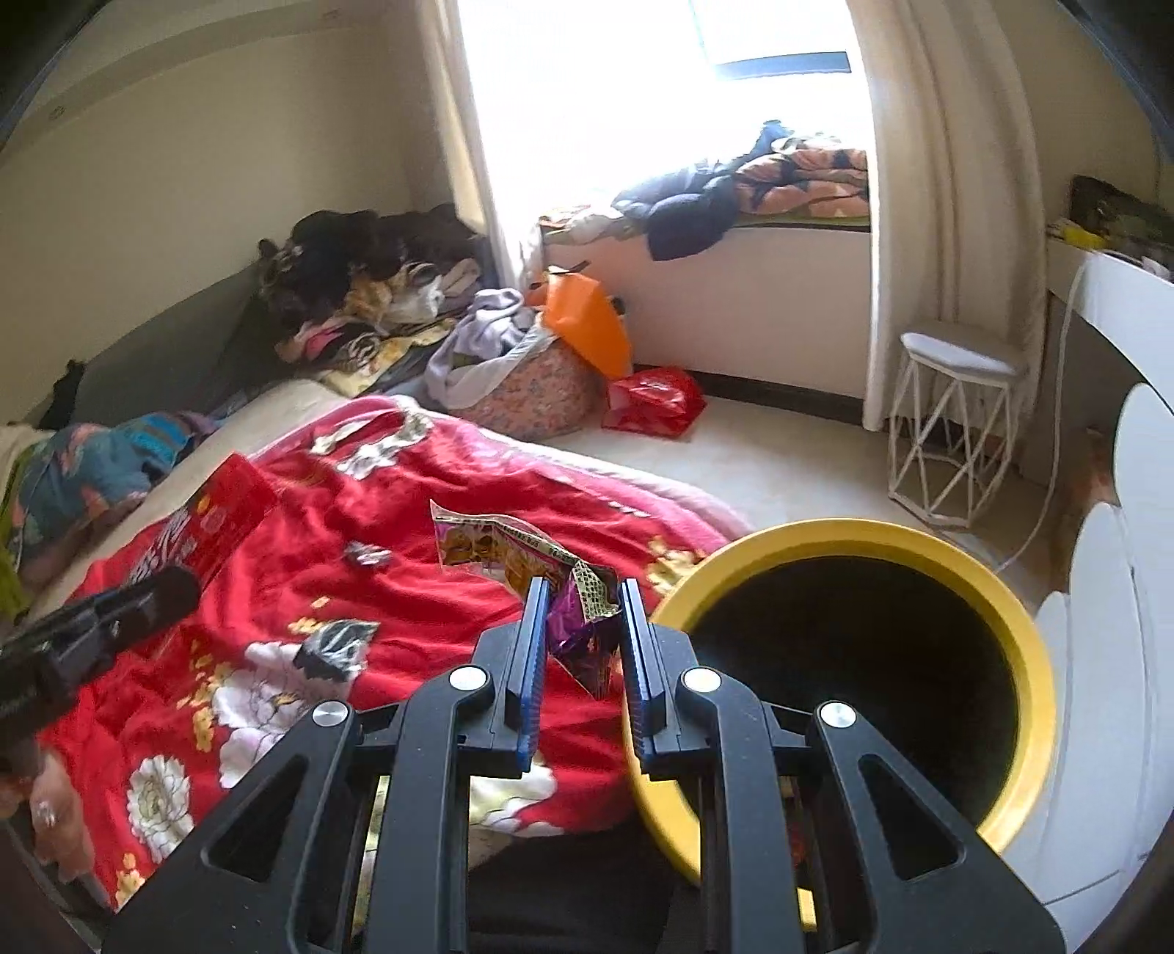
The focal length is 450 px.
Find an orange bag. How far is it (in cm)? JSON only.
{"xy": [587, 322], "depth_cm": 151.0}
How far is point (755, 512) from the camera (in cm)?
111.1
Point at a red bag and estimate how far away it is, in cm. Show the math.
Location: (652, 401)
Opposite edges: (608, 394), (705, 408)
Apparent span = √((705 − 608)² + (408 − 394)²) = 98 px
True span ≈ 36.1 cm
Distance from the camera = focal length × true span ÷ apparent span = 450 × 36.1 ÷ 98 = 165.8 cm
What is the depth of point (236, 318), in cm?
156.3
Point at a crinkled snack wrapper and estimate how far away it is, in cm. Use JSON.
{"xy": [514, 551], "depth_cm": 13.6}
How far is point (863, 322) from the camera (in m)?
1.116
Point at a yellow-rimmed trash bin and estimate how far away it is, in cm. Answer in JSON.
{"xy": [865, 535], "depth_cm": 27.9}
